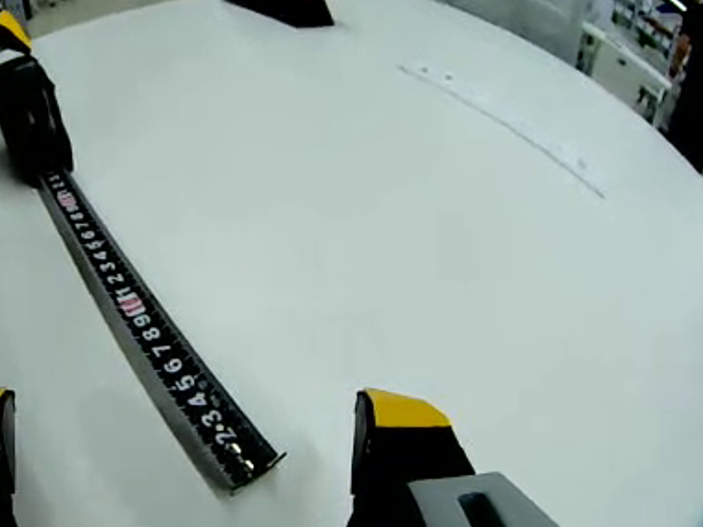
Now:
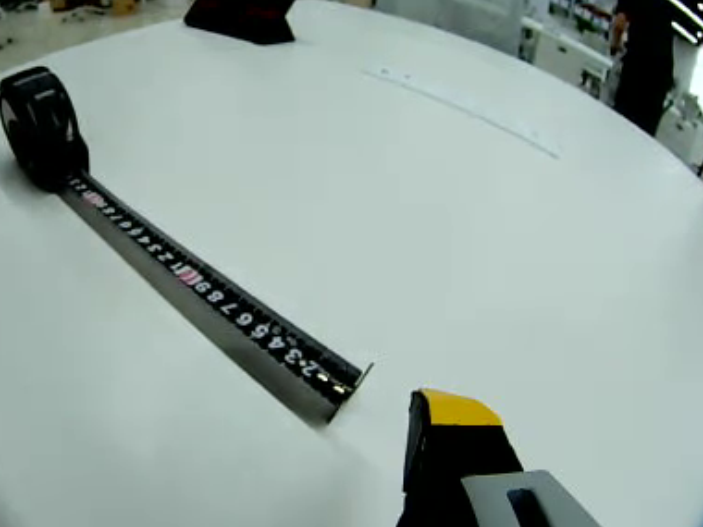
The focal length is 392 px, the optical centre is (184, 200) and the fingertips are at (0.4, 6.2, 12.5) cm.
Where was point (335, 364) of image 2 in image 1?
[252, 437]
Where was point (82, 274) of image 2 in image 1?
[39, 283]
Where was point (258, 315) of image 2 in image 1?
[188, 364]
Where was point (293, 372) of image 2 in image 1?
[203, 438]
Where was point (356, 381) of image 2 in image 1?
[268, 463]
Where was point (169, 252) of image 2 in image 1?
[121, 273]
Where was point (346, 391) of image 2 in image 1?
[256, 469]
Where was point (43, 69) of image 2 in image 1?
[33, 63]
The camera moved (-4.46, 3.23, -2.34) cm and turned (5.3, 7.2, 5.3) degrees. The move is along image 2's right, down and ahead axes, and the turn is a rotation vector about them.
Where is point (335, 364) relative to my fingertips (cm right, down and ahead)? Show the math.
In image 1: (252, 437)
Lens distortion: too large to triangulate
Depth by eye ≈ 14.7 cm
Right of the camera ≈ 6.4 cm
Down from the camera ≈ 7.0 cm
Offset = (right, down, depth) − fingertips = (6.4, 7.0, 14.7) − (0.4, 6.2, 12.5) = (6.0, 0.8, 2.2) cm
Between the fingers? no
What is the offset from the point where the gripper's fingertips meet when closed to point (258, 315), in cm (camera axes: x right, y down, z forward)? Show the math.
In image 1: (188, 364)
Lens distortion: small
Without the rotation = (188, 364) rotated by (-5.3, -7.2, -5.3) degrees = (155, 410)
Shift in x = 155 − 258 = -103 px
Pixels from centre = 155 − 184 = -29 px
Depth = (focal length × move right − pixels from centre × move ahead) / shift = (392 × (-4.46) − (-29) × (-2.34)) / (-103) = (-1748.32 − 67.86) / (-103) = -1816.18 / (-103) = 17.6 cm
Right of the camera ≈ 3.5 cm
Down from the camera ≈ 5.4 cm
Offset = (right, down, depth) − fingertips = (3.5, 5.4, 17.6) − (0.4, 6.2, 12.5) = (3.1, -0.8, 5.1) cm
Between the fingers? no
